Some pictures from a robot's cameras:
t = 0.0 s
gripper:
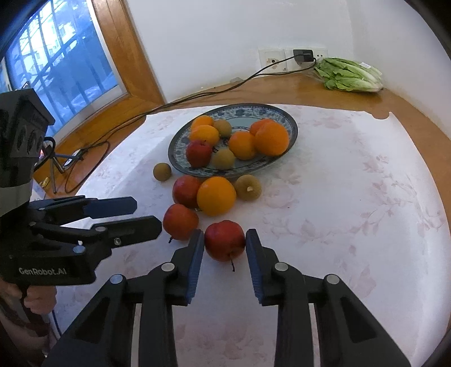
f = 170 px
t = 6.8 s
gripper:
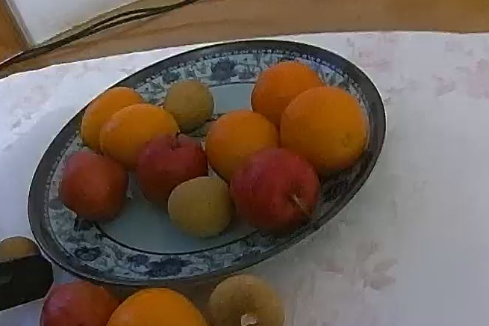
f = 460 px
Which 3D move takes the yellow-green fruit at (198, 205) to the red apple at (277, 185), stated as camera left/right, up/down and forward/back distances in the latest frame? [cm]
right by 2.7 cm, up by 0.6 cm, back by 1.6 cm
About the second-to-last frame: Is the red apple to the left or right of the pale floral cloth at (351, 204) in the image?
left
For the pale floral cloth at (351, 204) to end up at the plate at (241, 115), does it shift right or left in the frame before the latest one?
left
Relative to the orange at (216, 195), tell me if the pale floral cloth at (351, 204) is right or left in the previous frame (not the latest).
right
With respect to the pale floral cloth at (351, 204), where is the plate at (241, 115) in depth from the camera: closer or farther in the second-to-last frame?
farther
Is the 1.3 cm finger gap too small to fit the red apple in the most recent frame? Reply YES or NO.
YES
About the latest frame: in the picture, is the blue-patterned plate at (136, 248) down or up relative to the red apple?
down
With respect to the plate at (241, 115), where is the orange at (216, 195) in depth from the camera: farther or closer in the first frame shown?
closer
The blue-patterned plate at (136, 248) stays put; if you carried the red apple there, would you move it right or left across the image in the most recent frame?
left
